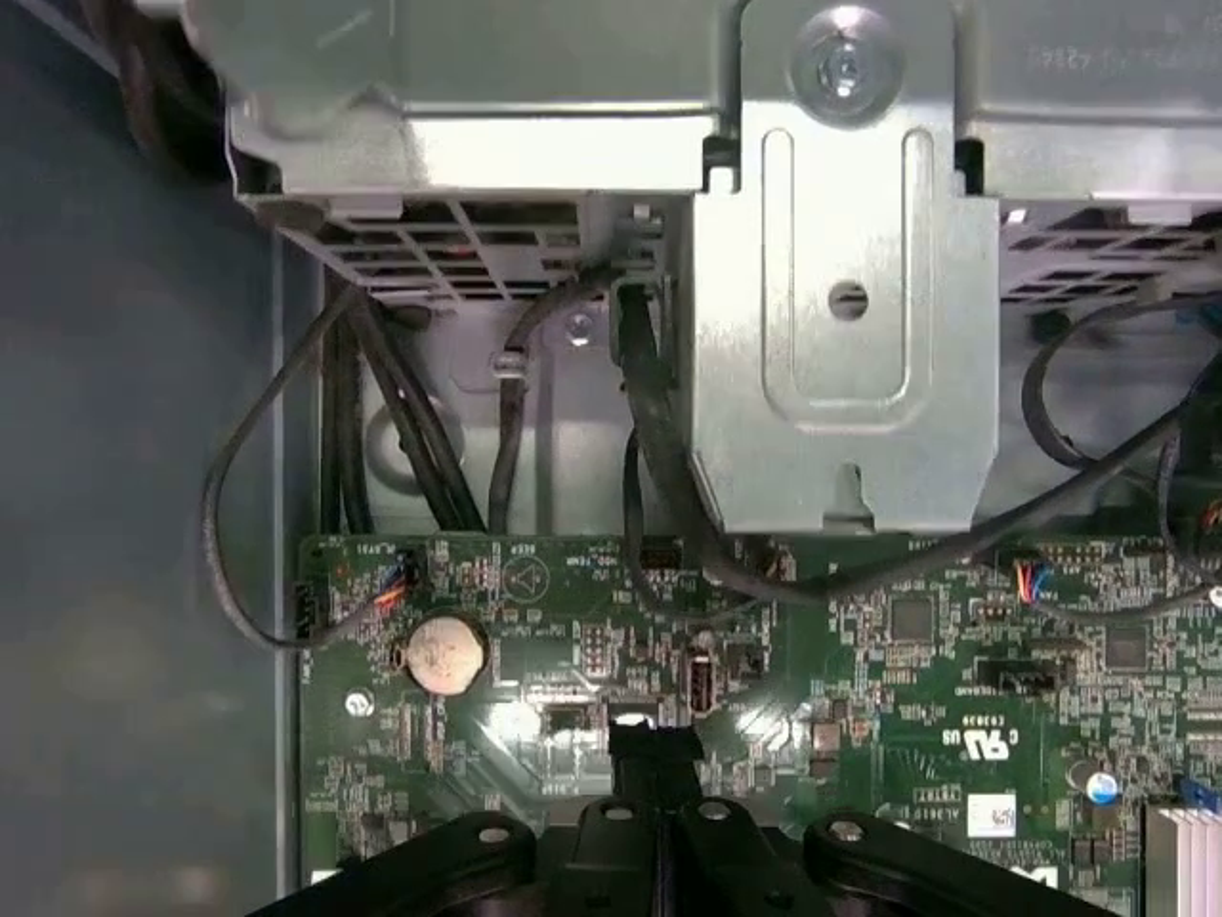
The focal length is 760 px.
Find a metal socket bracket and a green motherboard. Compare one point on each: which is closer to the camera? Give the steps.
Metal socket bracket: pixel (842, 285), depth: about 11.8 cm
Green motherboard: pixel (927, 705), depth: about 20.2 cm
Compare the depths: 11.8 < 20.2
Closer: metal socket bracket
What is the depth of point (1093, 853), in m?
0.201
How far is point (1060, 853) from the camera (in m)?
0.203
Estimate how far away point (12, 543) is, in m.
0.105
